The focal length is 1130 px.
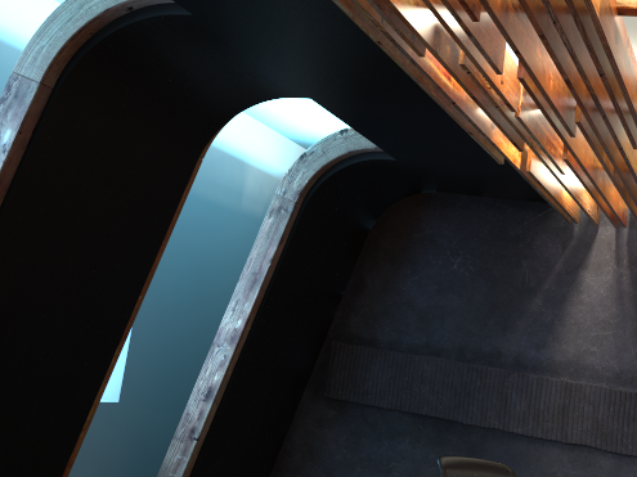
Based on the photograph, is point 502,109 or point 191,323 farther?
point 191,323

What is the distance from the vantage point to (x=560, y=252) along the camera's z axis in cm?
913

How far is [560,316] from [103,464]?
362cm

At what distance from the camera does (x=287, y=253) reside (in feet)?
27.2

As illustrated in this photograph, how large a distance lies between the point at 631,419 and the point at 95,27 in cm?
545

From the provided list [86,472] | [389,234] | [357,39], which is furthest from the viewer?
[389,234]

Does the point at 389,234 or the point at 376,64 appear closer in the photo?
the point at 376,64

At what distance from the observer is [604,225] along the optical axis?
904cm

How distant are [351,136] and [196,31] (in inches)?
116

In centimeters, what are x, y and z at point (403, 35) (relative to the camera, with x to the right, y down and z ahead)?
(33, -79, 436)

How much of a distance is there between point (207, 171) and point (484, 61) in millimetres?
4949

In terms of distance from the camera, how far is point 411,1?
4183 millimetres

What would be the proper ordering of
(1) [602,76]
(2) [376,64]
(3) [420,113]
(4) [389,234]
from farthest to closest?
1. (4) [389,234]
2. (3) [420,113]
3. (2) [376,64]
4. (1) [602,76]

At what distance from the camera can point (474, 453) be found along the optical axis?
30.1 feet

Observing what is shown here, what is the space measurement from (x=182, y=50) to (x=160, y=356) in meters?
4.00

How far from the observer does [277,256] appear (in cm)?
820

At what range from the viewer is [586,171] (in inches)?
265

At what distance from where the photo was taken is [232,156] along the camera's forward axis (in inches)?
387

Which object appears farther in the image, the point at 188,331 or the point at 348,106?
the point at 188,331

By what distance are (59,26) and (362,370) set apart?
5.12m

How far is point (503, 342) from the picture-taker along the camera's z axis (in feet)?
30.2

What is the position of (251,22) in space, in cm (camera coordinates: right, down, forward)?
(-29, -96, 495)

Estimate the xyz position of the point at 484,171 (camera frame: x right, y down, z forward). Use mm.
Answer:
(1152, -474, 7989)
